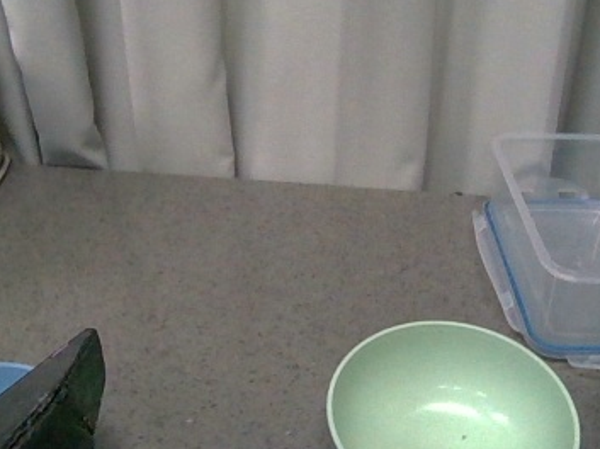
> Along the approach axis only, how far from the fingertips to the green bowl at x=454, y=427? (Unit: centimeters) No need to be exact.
Around 21 cm forward.
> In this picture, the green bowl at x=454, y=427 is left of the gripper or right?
The green bowl at x=454, y=427? right.
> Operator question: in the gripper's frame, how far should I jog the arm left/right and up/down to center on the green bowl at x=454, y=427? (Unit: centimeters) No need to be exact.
You'd move 8 cm right and 26 cm down.
